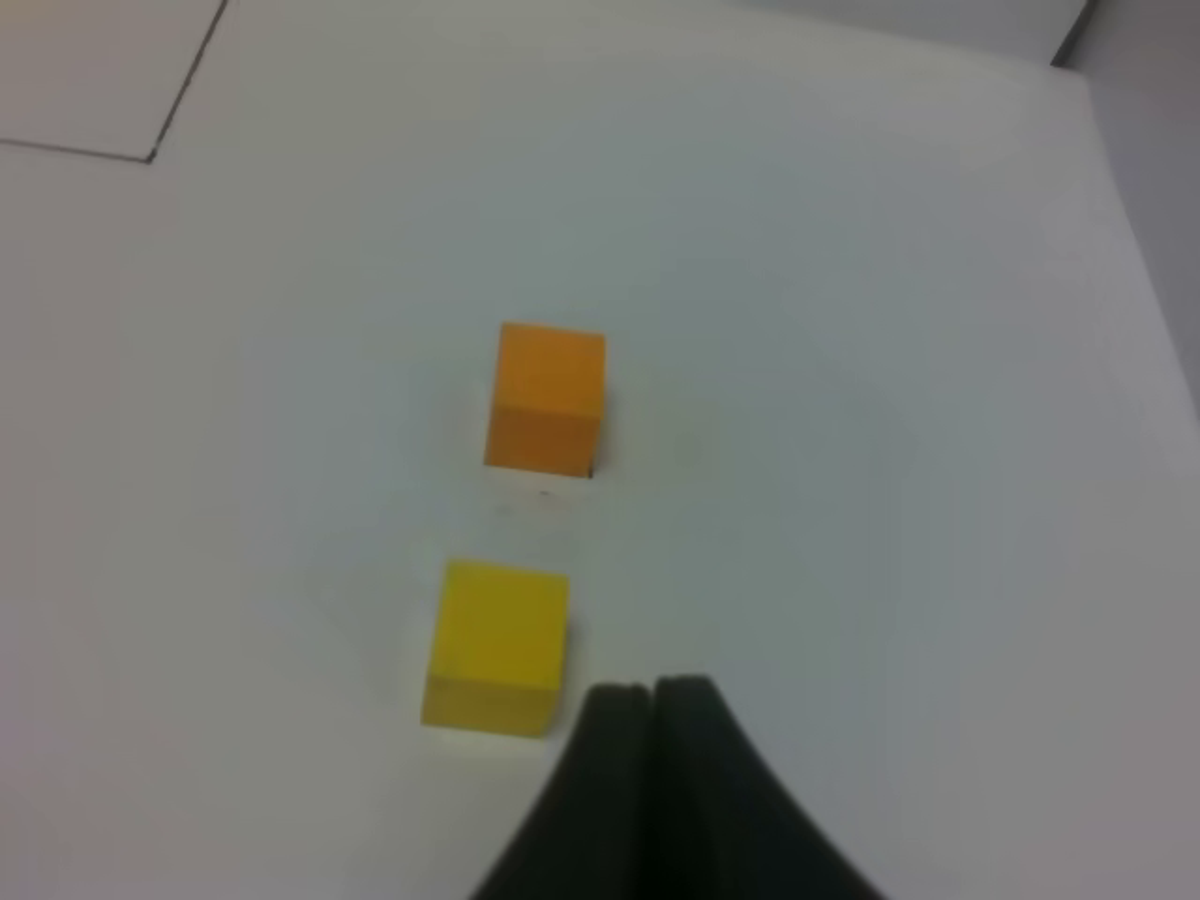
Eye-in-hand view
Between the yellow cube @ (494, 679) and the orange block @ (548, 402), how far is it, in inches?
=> ~4.3 in
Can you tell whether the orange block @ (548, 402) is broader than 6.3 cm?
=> No
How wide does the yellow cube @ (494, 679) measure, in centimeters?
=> ~4.1 cm
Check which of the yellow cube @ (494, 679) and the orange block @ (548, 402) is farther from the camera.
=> The orange block
